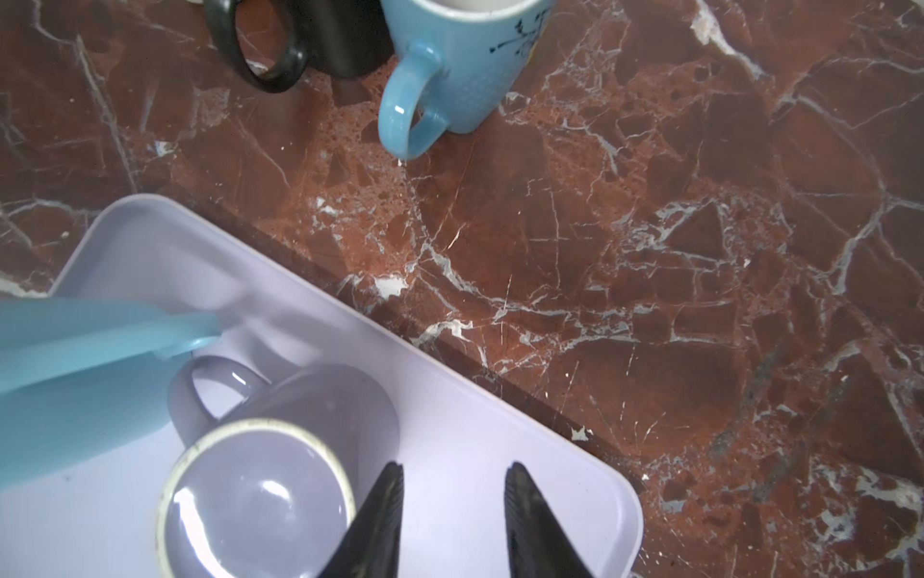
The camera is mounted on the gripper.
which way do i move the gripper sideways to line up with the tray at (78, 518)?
left
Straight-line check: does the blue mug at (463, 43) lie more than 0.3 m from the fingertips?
No.
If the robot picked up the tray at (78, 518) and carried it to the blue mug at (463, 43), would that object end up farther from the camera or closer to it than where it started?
closer
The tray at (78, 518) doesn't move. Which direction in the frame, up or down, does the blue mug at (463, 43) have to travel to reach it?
down
